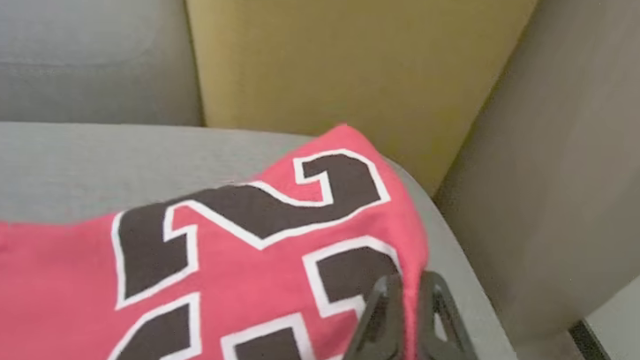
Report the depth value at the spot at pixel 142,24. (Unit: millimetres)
504 mm
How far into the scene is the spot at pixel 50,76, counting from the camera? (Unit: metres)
0.429 m
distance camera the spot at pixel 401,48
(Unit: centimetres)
40.4 cm
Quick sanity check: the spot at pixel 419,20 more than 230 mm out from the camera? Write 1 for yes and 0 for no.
1
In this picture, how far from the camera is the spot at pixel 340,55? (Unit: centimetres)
39.9 cm
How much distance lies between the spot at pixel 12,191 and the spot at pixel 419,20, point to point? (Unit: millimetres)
315 mm
